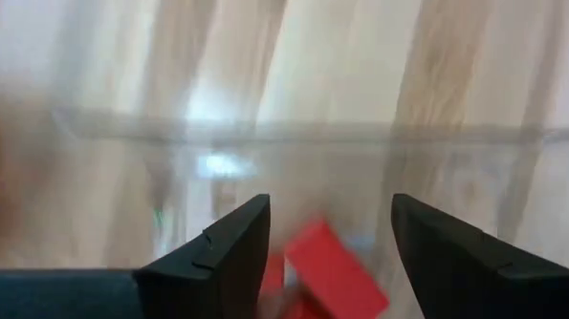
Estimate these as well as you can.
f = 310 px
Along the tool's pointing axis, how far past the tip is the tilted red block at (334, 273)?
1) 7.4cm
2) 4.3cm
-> 2
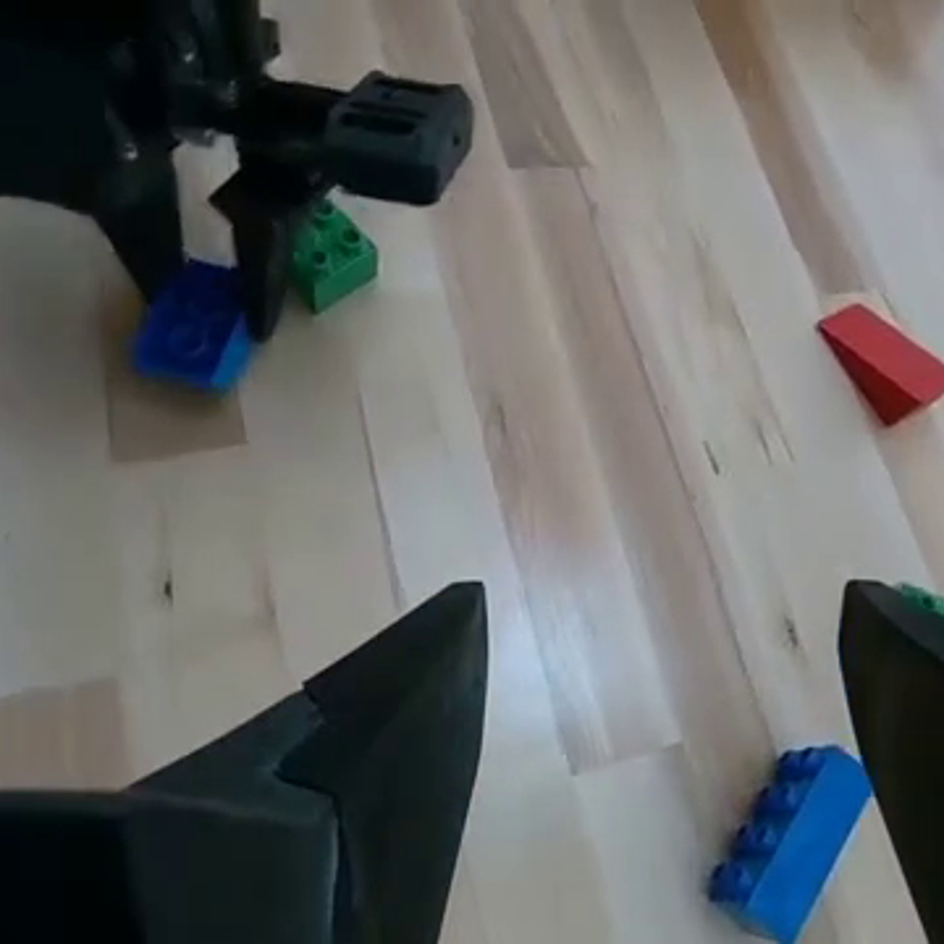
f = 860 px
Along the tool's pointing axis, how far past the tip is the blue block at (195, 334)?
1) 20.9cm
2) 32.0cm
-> 1
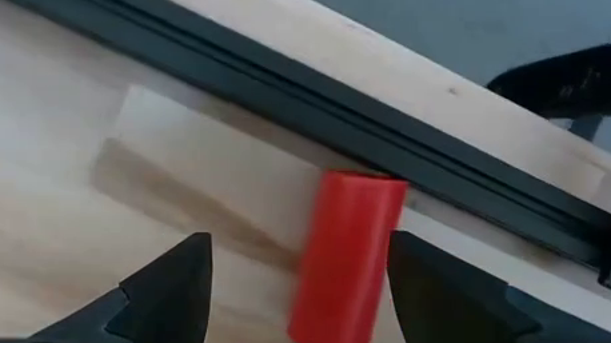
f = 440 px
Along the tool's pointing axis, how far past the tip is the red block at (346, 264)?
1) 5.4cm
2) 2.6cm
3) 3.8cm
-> 2
